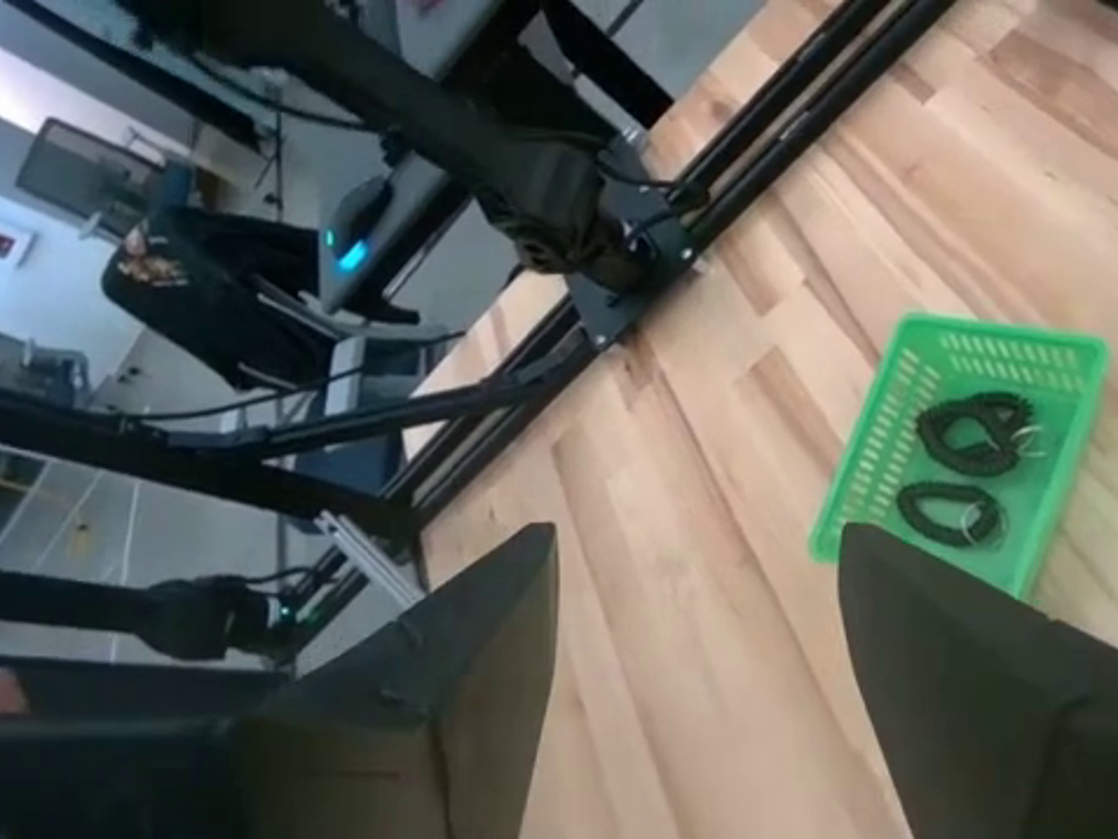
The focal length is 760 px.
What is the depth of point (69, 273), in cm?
495.7
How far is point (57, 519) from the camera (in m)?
5.185
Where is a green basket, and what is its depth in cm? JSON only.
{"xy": [955, 359], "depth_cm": 44.7}
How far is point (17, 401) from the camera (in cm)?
56.6
